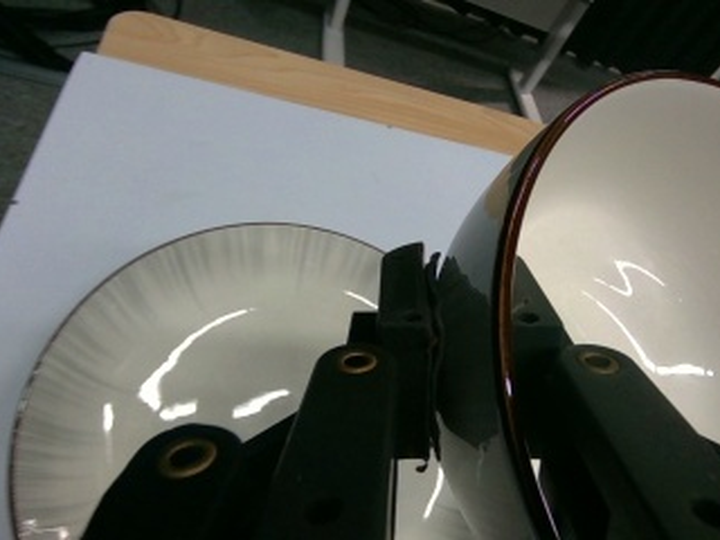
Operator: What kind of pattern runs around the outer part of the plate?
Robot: Soft grey streaks radiate outward toward the plate's rim.
Operator: The plate at [174, 336] and the spot at [401, 66]: distance? (in meters)
Robot: ~1.595 metres.
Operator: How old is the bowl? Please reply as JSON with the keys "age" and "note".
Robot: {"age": null, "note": "The bowl's age can't be told from a photo."}
Operator: is the camera less than 0.2 metres away from the spot at [309, 86]
Robot: Nope.
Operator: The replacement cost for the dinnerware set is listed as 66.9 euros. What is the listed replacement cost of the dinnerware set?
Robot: 66.9 euros
Operator: Is it the spot at [457, 97] or the plate at [174, 336] that's closer to the camera?
Robot: The plate at [174, 336].
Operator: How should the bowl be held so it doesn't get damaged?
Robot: Grip its wall firmly but gently, and keep it from knocking against the plate, since it looks like it could chip.
Operator: For this image, determine the depth of the spot at [151, 255]. (in meters)
Robot: ~0.205 metres.
